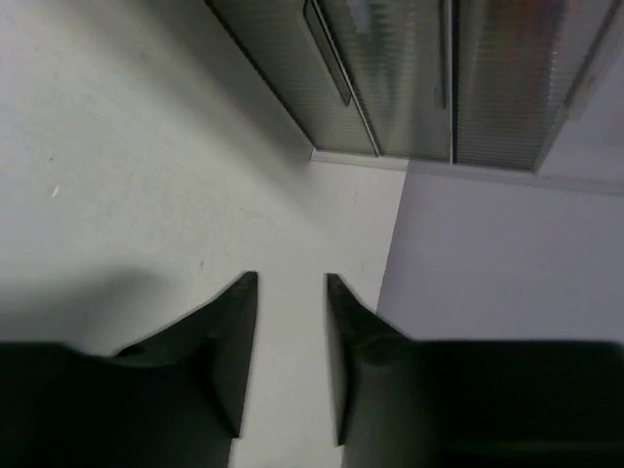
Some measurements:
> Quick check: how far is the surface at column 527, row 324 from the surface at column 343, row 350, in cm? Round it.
67 centimetres
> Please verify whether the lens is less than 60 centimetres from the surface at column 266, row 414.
Yes
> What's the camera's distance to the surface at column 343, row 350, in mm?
76 millimetres
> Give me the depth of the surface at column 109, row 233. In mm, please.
151 millimetres
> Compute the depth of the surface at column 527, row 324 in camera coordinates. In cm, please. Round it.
63 centimetres
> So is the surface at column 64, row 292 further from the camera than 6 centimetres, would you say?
Yes
